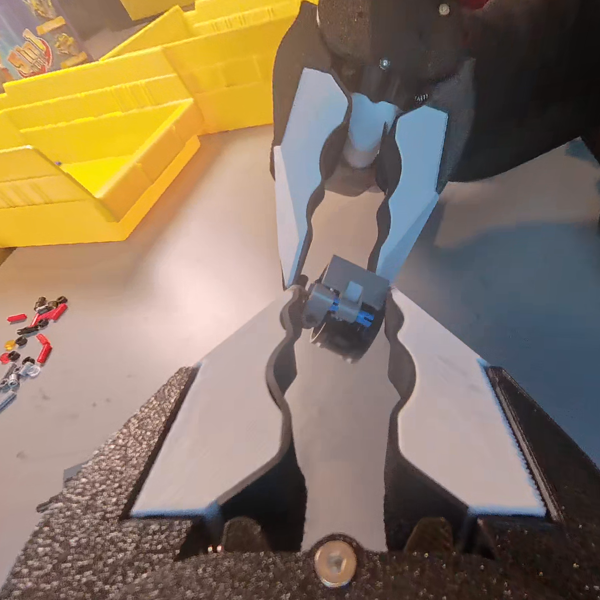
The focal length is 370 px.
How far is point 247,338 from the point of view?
10.8cm

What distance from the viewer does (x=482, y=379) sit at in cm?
8.4

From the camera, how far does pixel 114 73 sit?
487mm

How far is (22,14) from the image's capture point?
1.897ft

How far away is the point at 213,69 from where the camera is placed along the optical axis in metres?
0.46

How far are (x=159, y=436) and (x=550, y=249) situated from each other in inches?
10.02

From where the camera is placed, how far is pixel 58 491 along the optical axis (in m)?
0.22

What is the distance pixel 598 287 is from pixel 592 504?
196 mm

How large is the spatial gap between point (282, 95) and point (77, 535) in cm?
17.7

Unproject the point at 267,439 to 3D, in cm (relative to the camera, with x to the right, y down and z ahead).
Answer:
(-0.6, 2.9, 7.4)

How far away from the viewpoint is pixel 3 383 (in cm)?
30.2

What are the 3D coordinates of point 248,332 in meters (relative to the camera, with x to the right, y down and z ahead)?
(-0.014, 0.010, 0.110)

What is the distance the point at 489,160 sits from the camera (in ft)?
0.97

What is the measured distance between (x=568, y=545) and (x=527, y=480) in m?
0.01

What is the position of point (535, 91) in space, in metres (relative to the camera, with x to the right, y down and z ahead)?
(0.197, -0.171, 0.297)

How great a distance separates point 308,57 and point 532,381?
0.633 feet

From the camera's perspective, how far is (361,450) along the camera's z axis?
0.18m
